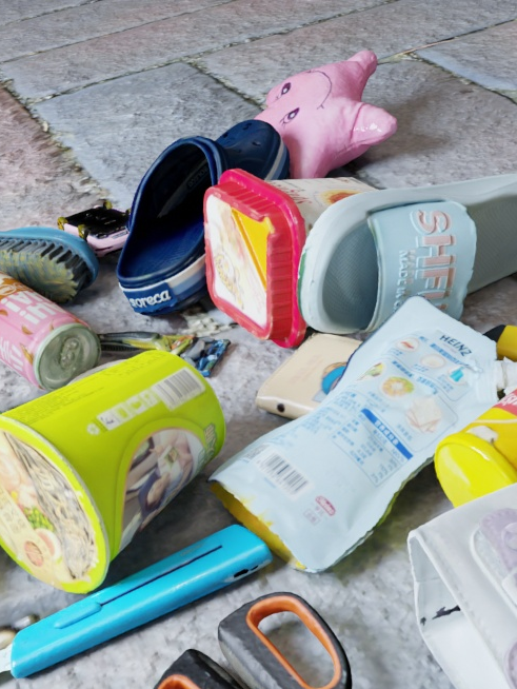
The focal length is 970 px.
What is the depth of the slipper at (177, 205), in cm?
82.1
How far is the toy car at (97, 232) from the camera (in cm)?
87.3
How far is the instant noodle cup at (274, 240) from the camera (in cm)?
72.8
